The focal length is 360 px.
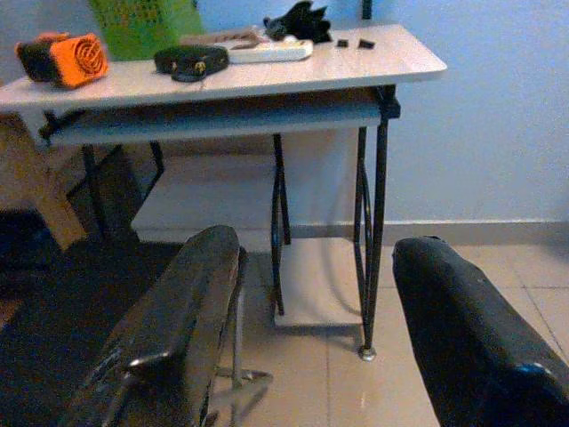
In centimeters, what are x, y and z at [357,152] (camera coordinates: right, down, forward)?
(18.6, -16.1, 96.5)

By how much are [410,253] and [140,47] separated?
0.716 m

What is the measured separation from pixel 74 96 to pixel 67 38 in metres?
0.102

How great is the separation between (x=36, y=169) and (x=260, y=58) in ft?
1.557

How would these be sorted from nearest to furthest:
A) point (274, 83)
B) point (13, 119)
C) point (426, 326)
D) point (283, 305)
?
point (426, 326)
point (274, 83)
point (13, 119)
point (283, 305)

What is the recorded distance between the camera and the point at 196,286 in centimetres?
7.0

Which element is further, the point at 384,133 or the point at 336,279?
the point at 336,279

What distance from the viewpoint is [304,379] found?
88.8 cm

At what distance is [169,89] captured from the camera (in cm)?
51.3

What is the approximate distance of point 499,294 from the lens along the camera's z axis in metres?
0.071

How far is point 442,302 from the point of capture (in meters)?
0.073

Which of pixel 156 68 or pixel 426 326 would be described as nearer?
pixel 426 326

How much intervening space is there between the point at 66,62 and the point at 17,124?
0.564ft

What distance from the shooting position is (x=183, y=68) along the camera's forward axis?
54.5cm

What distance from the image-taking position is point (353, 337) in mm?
961

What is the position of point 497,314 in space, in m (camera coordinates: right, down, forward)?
(0.038, 0.018, 0.064)

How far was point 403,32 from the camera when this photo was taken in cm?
68.0

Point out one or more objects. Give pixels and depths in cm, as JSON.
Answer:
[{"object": "white power strip", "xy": [267, 52], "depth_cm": 56.9}]
